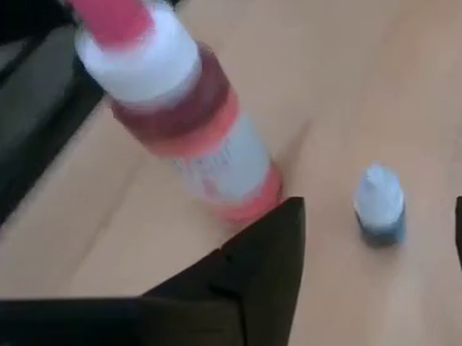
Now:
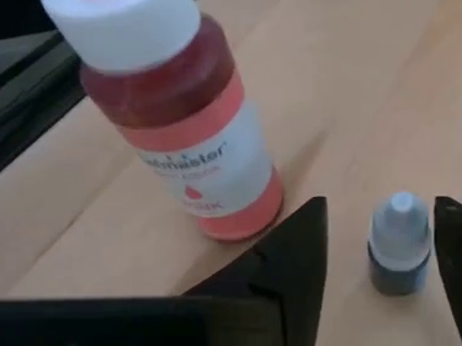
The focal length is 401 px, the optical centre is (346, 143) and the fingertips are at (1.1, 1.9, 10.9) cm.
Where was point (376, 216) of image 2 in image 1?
[359, 187]
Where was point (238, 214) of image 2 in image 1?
[244, 200]
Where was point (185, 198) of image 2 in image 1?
[201, 190]
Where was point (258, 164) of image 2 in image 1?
[257, 156]
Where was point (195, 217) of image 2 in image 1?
[211, 204]
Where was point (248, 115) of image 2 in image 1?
[245, 119]
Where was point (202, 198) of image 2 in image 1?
[215, 189]
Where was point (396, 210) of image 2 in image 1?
[373, 178]
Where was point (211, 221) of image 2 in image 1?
[223, 207]
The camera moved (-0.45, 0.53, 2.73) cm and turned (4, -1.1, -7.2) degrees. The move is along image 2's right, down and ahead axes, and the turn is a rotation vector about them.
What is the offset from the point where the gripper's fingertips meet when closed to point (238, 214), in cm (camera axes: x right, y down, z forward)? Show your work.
Match in image 1: (244, 200)
Lens distortion: small
Corrected for the turn = (244, 200) rotated by (-4, 1.1, 7.2) degrees = (243, 216)
Parallax in x = 243 - 238 = 5 px, too small to triangulate
Estimated depth ~ 12.9 cm
Right of the camera = (x - centre x) * depth / focal length = (238 - 346) * 12.9 / 401 = -3.5 cm
Down from the camera = (y - centre y) * depth / focal length = (214 - 143) * 12.9 / 401 = 2.3 cm
Offset = (right, down, depth) - fingertips = (-3.5, 2.3, 12.9) - (1.1, 1.9, 10.9) = (-4.6, 0.4, 2.0) cm
Between the fingers? no
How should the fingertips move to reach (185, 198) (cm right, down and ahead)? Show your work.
Match in image 1: (201, 190)
Lens distortion: small
Corrected for the turn = (201, 190) rotated by (-4, 1.1, 7.2) degrees = (202, 200)
Parallax in x = 202 - 185 = 17 px
Pixels from centre = 202 - 346 = -144 px
Depth = (focal length * move right - pixels from centre * move ahead) / parallax = (401 * (-0.45) - (-144) * 2.73) / 17 = (-180.45 - (-393.12)) / 17 = 212.67 / 17 = 12.5 cm
Right of the camera = (x - centre x) * depth / focal length = (185 - 346) * 12.5 / 401 = -5.0 cm
Down from the camera = (y - centre y) * depth / focal length = (198 - 143) * 12.5 / 401 = 1.7 cm
Offset = (right, down, depth) - fingertips = (-5.0, 1.7, 12.5) - (1.1, 1.9, 10.9) = (-6.1, -0.2, 1.6) cm
Between the fingers? no
